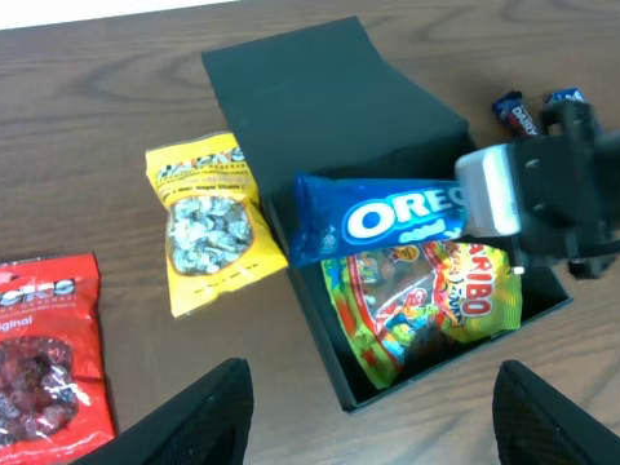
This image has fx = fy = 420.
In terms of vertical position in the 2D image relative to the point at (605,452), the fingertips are further up.
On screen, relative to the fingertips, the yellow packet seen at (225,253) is higher.
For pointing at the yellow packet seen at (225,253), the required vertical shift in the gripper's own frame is down.
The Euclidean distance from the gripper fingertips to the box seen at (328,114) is 36.2 centimeters.
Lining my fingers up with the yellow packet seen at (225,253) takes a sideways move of 12.6 centimeters left.
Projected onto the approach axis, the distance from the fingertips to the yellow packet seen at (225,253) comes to 25.2 centimeters.
